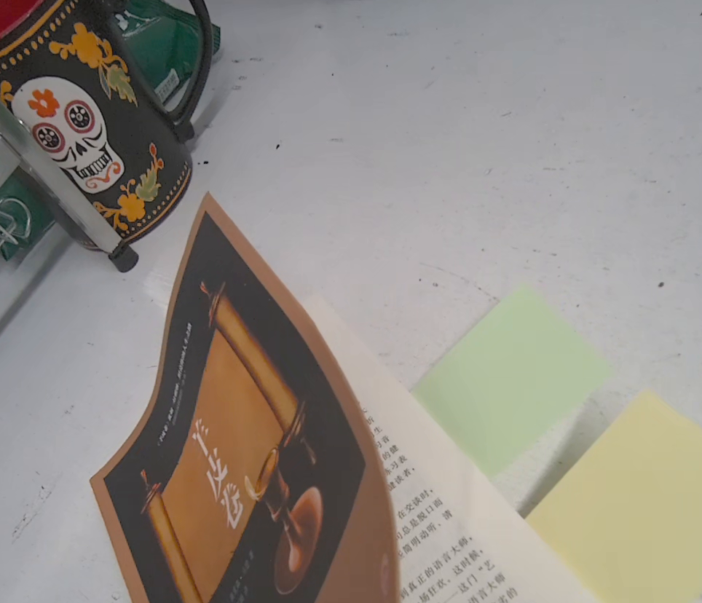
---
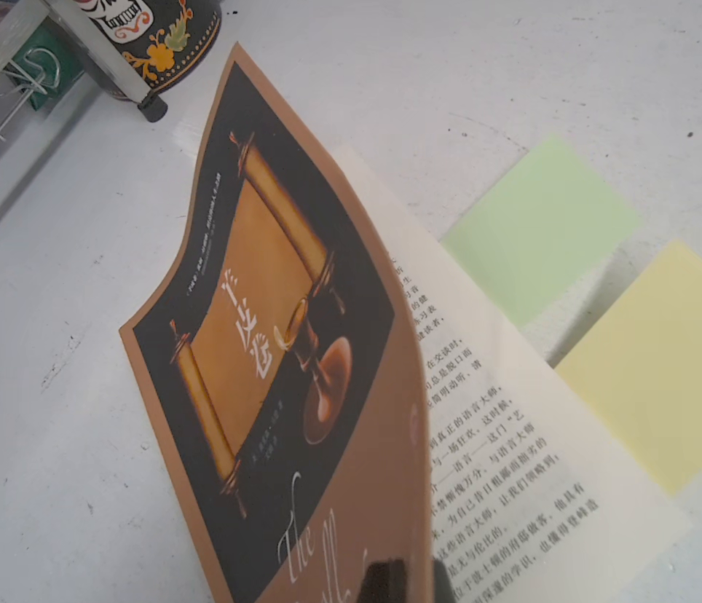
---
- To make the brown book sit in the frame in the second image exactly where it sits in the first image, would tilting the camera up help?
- yes
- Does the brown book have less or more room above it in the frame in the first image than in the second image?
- more
